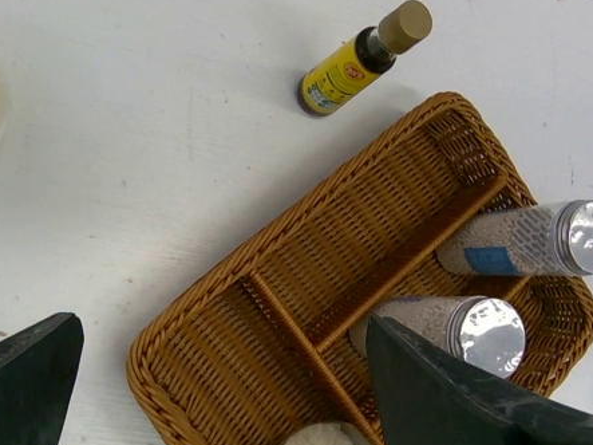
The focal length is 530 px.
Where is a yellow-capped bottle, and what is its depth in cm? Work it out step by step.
Location: (355, 66)
Opposite edges: (351, 40), (379, 76)
Size in pixels = √((379 - 351)² + (76 - 40)²) = 46 px
True size ≈ 3.5 cm
Depth = focal length · true size / size in pixels = 530 · 3.5 / 46 = 40.3 cm
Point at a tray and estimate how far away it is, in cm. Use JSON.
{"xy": [248, 361], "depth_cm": 45.9}
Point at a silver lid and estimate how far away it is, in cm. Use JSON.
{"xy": [486, 329], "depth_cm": 35.6}
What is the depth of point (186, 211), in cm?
45.7
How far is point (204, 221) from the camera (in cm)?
46.1
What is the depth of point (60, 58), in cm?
43.0
